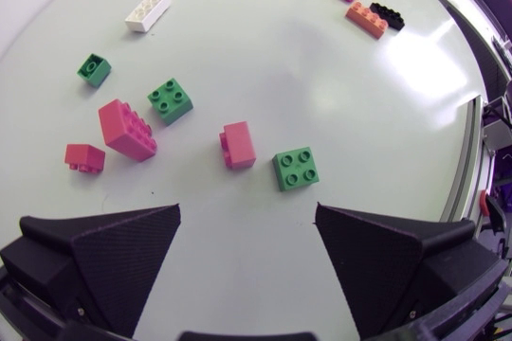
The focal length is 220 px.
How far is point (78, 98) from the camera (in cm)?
20.0
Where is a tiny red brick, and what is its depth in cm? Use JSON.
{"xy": [83, 157], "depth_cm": 15.5}
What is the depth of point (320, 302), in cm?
16.5
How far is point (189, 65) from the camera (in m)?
0.21
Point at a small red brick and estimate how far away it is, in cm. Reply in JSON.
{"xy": [238, 145], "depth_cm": 16.4}
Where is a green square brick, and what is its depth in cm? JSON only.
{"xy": [295, 170], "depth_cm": 17.4}
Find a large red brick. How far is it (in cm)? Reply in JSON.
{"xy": [127, 130], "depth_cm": 13.4}
